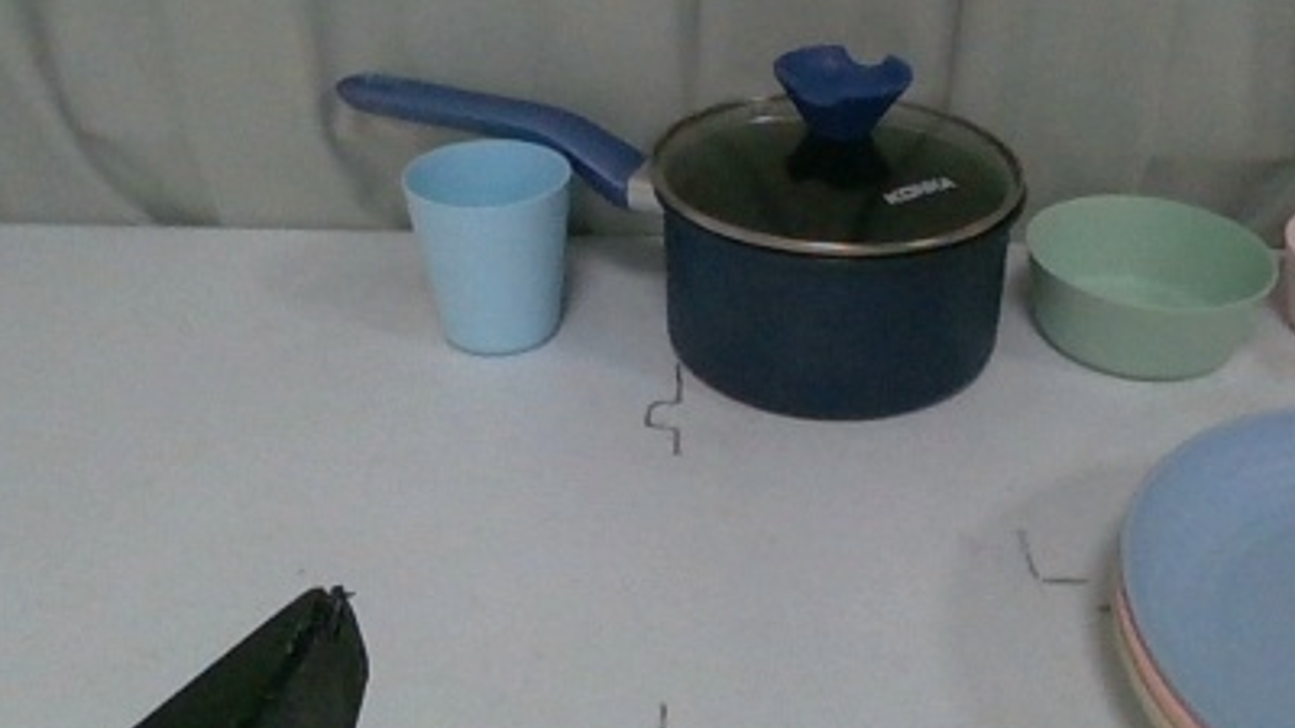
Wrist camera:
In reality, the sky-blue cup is 6 centimetres wide.
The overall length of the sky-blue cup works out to 10 centimetres.
